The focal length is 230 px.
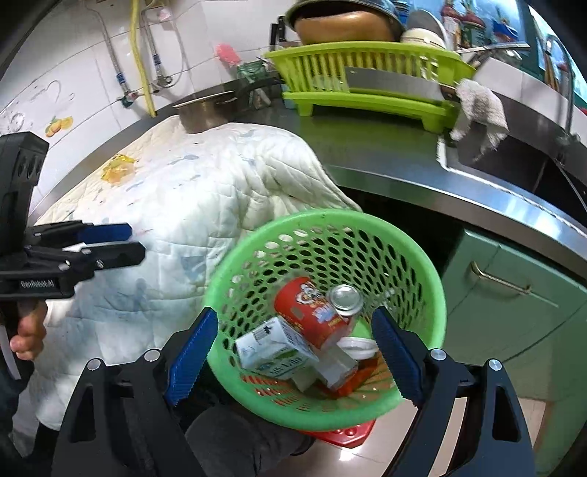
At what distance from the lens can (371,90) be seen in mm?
330

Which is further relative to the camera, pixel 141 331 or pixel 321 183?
pixel 321 183

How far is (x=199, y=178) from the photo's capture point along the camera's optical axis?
0.997 feet

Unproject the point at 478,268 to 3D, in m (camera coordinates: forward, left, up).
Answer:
(0.242, -0.266, -0.027)

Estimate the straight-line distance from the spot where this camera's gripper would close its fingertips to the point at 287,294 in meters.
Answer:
0.205

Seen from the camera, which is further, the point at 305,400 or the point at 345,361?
the point at 345,361

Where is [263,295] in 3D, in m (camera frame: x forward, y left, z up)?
(0.348, 0.046, -0.073)

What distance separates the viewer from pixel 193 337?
83 millimetres

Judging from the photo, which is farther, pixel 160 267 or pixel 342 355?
pixel 342 355

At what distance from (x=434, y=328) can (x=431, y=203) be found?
151 millimetres

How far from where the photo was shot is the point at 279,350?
0.231m

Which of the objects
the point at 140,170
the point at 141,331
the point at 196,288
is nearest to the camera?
the point at 141,331

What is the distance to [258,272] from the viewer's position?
32.4 cm

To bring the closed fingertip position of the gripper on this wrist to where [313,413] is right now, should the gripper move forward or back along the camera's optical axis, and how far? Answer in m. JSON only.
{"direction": "forward", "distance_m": 0.028}

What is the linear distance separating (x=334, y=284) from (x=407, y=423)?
24.20 inches

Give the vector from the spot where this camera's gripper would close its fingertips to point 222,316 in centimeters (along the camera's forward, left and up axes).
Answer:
(12.1, 8.4, -4.3)

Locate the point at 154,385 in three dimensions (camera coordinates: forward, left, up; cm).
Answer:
(5.3, 4.5, -4.4)

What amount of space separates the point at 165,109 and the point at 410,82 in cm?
72.7

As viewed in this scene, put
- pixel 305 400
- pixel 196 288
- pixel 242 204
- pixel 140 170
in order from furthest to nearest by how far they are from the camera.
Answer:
pixel 140 170 → pixel 242 204 → pixel 196 288 → pixel 305 400

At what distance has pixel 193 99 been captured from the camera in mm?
636

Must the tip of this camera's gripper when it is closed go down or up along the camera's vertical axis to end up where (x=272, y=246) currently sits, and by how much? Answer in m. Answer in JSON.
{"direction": "up", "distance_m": 0.042}

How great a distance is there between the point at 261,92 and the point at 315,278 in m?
0.601

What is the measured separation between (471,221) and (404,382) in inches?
9.90

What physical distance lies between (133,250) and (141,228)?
0.143 meters

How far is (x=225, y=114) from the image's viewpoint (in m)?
0.521

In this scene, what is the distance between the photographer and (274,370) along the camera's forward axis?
0.851 feet

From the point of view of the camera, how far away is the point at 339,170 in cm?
28.5
